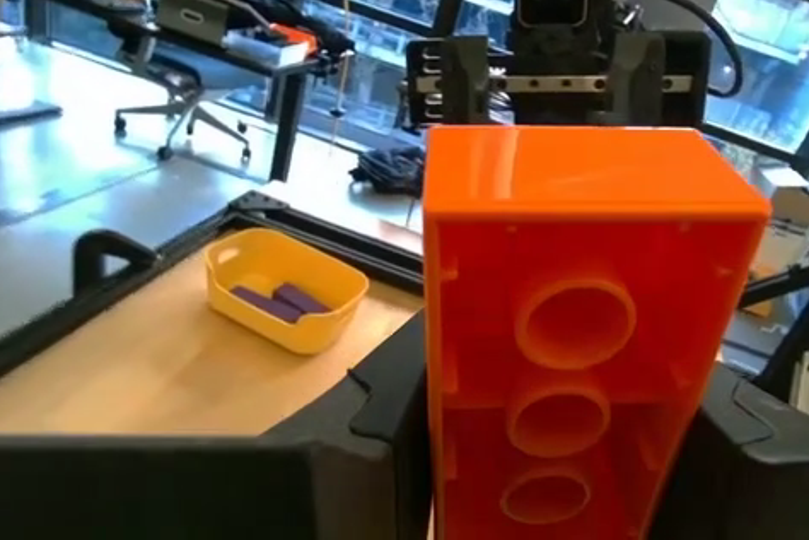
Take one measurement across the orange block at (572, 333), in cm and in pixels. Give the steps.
Real span ≈ 3.5 cm
Edges: (427, 333), (722, 333)
Apparent span = 722 - 427 = 295 px
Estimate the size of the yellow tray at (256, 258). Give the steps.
Real span ≈ 16.8 cm
Edges: (207, 251), (348, 322)
Apparent span = √((348 - 207)² + (322 - 251)²) = 158 px
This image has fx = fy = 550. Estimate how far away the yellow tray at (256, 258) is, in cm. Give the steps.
Distance from the camera = focal length · real span / apparent span = 550 · 16.8 / 158 = 58.5 cm
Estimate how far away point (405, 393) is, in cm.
6.9
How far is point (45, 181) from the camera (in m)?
2.31
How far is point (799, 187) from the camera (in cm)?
286.7
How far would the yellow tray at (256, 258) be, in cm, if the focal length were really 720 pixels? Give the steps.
Distance from the camera = focal length · real span / apparent span = 720 · 16.8 / 158 = 76.6 cm
